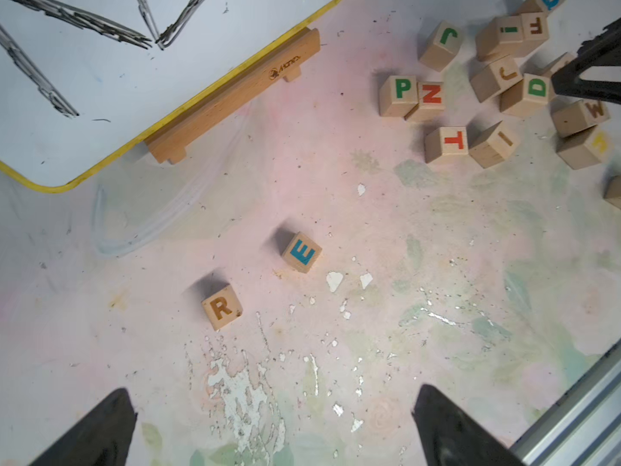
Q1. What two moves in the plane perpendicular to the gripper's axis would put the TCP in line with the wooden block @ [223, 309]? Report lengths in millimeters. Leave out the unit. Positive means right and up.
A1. (-47, -104)

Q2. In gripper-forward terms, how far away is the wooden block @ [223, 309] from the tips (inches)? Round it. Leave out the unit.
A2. 6

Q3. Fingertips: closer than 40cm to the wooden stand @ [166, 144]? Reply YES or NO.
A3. YES.

